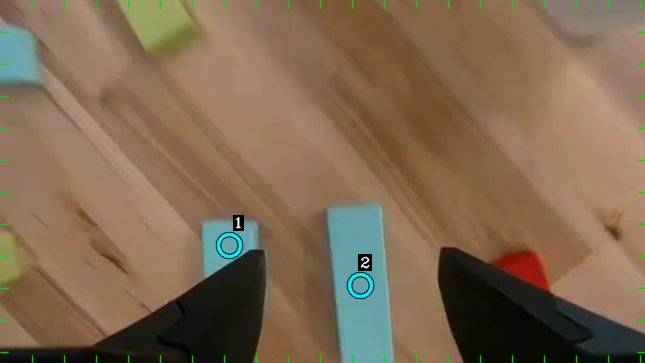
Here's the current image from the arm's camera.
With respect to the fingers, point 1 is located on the left.
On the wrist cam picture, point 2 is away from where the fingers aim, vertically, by 6.7cm down.
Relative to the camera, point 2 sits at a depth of 22.0cm.
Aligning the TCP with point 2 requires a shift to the right.
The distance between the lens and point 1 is 22.3cm.
